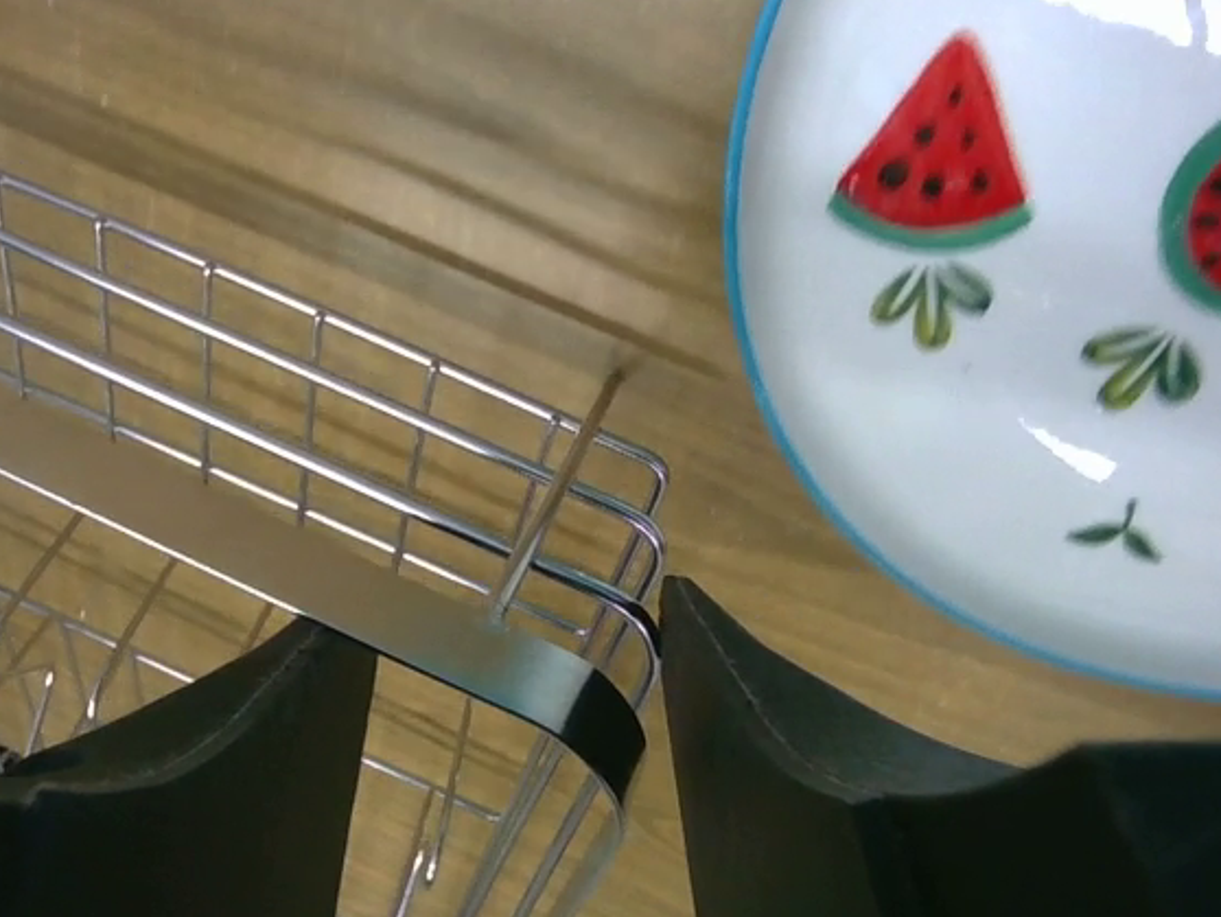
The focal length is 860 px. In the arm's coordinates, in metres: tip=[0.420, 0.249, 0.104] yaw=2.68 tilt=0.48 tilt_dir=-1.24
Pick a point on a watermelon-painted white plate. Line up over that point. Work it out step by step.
Watermelon-painted white plate: at (985, 206)
Spot straight below the gripper: (640, 400)
Offset right in the image ~ 0.068 m
Offset up in the image ~ 0.055 m
Image right, in the arm's axes = (cos(yaw), sin(yaw)) = (cos(2.68), sin(2.68)) = (-0.895, 0.445)
Image up, in the arm's axes = (-sin(yaw), cos(yaw)) = (-0.445, -0.895)
Move = offset right * image right + offset up * image up = 0.068 * (-0.895, 0.445) + 0.055 * (-0.445, -0.895) = (-0.085, -0.019) m
New position = tip + move = (0.420, 0.249) + (-0.085, -0.019) = (0.335, 0.230) m
Distance to move = sqrt((-0.085)**2 + (-0.019)**2) = 0.087 m
Lined up before moving (within 0.02 m)? 0.087 >= 0.02, so no
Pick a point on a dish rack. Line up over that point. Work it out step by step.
Dish rack: at (22, 298)
Spot straight below the gripper: (640, 400)
Offset right in the image ~ -0.202 m
Offset up in the image ~ 0.006 m
Image right, in the arm's axes = (cos(yaw), sin(yaw)) = (cos(2.68), sin(2.68)) = (-0.895, 0.445)
Image up, in the arm's axes = (-sin(yaw), cos(yaw)) = (-0.445, -0.895)
Move = offset right * image right + offset up * image up = -0.202 * (-0.895, 0.445) + 0.006 * (-0.445, -0.895) = (0.178, -0.095) m
New position = tip + move = (0.420, 0.249) + (0.178, -0.095) = (0.598, 0.154) m
Distance to move = sqrt(0.178**2 + (-0.095)**2) = 0.202 m
Lined up before moving (within 0.02 m)? 0.202 >= 0.02, so no
